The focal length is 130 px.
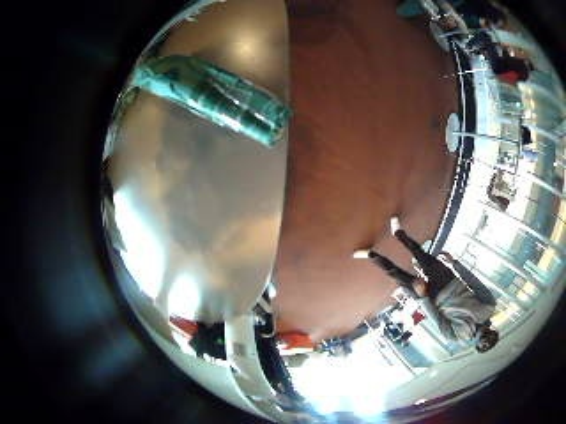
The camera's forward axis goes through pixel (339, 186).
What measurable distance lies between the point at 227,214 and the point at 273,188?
0.056 meters

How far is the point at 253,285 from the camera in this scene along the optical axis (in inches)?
5.41

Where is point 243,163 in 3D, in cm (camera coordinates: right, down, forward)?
(-8.4, -2.0, 9.9)

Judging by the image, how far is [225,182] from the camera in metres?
0.096

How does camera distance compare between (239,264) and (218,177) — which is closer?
(218,177)

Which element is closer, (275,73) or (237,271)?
(275,73)

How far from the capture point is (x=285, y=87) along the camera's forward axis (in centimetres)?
9.5

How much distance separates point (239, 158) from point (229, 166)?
1.3 cm

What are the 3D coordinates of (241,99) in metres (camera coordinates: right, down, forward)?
(-0.069, -0.061, 0.067)

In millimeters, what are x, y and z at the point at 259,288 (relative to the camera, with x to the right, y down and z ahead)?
(-118, 150, 143)

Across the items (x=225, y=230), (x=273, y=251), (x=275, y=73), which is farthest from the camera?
(x=273, y=251)

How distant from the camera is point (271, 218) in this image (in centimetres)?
12.3

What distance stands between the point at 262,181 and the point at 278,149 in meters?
0.032

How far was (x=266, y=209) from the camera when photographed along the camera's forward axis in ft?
0.389

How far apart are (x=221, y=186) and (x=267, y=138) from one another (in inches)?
2.55

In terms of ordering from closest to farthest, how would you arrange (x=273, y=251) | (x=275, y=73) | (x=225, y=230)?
(x=275, y=73), (x=225, y=230), (x=273, y=251)

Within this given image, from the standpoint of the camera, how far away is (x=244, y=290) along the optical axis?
0.440 ft

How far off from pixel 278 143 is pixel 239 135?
1.40 inches

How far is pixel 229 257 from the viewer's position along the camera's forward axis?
4.49 inches

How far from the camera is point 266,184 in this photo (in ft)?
0.369

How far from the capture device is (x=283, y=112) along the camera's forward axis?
84mm

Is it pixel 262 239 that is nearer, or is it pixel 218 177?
pixel 218 177

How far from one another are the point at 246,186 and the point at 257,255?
0.277ft
